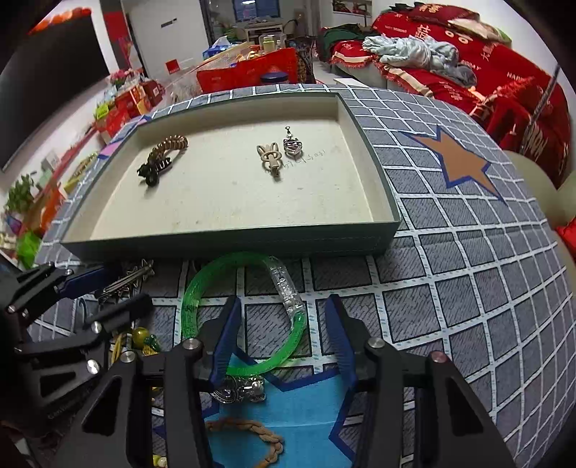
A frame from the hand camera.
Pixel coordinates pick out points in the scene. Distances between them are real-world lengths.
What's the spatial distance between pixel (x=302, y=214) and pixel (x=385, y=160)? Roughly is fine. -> approximately 12 cm
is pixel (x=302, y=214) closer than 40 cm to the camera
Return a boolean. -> true
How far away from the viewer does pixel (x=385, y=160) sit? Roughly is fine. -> approximately 20 cm
